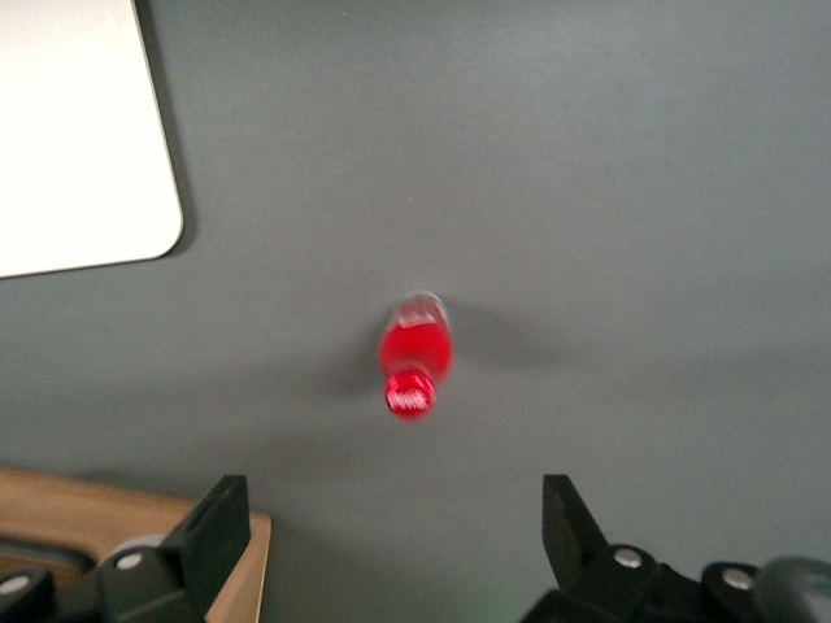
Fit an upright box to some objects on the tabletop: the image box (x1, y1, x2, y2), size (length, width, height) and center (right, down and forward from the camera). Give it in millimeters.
red bottle: [379, 293, 452, 419]; [50, 44, 157]; [3, 21, 371] mm

